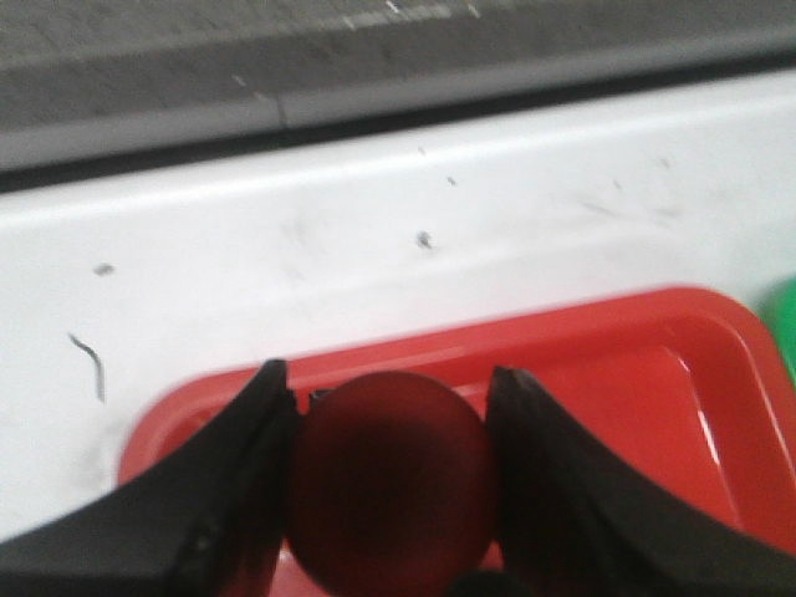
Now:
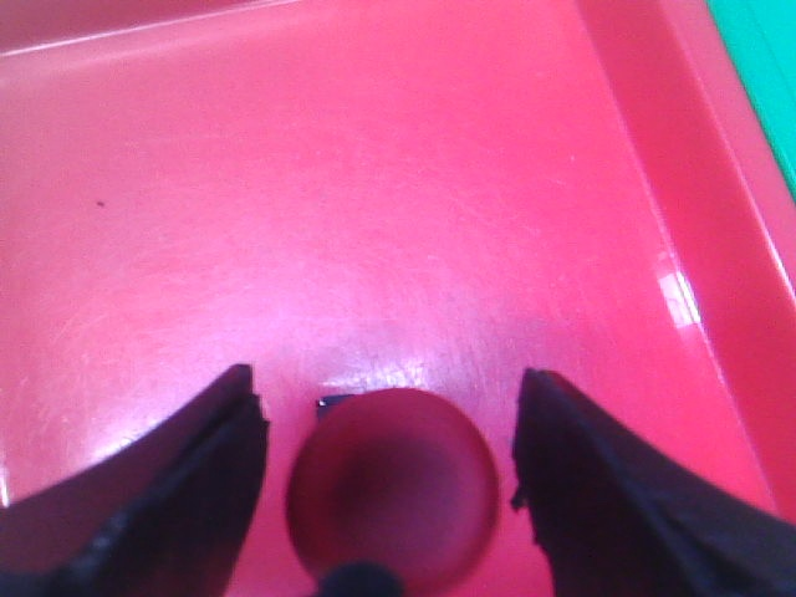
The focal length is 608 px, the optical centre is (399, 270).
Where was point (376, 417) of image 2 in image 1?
moved
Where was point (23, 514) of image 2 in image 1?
on the gripper
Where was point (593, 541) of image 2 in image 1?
on the gripper
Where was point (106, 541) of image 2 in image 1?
on the gripper
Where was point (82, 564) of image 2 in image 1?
on the gripper
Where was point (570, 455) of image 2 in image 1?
on the gripper
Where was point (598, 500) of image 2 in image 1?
on the gripper
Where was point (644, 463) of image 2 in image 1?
on the gripper
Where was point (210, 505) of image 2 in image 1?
on the gripper
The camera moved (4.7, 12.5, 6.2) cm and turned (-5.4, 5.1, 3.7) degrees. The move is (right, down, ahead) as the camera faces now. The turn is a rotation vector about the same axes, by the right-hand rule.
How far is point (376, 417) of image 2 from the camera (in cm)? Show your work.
In image 1: it moved, so can't triangulate
Depth by eye ≈ 10.8 cm
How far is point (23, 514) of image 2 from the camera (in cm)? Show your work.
In image 1: it moves with the camera, so can't triangulate
Depth by eye ≈ 6.7 cm
